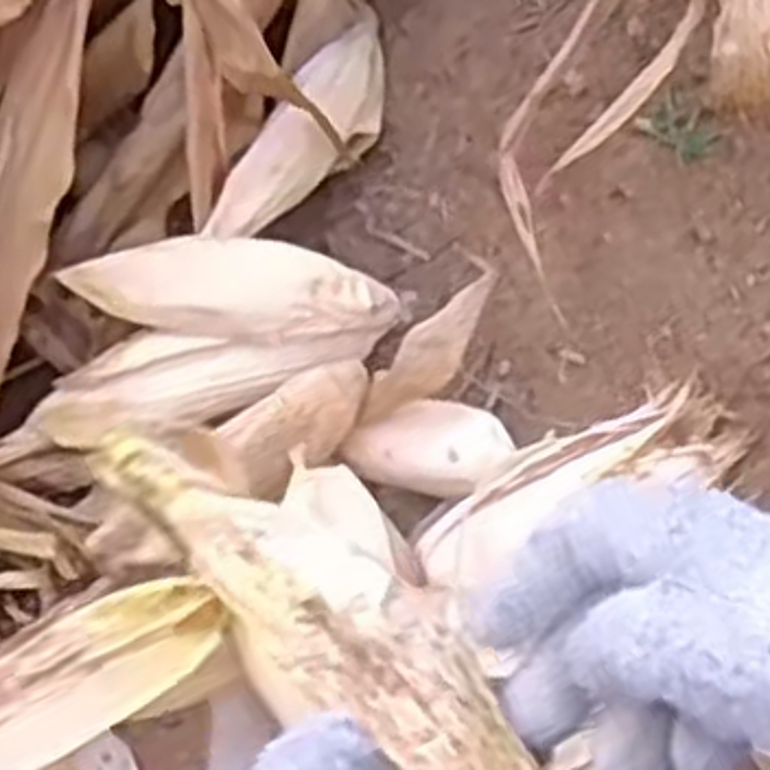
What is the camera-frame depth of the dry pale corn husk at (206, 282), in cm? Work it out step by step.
Edge pixels: (60, 282), (397, 295)
Actual size parallel to the image plane ≈ 21.7 cm
Apparent size = sqrt((397 - 60)^2 + (295 - 282)^2) = 337 px
Focal length ≈ 1360 px
Depth = focal length * actual size / apparent size = 1360 * 21.7 / 337 = 87.6 cm
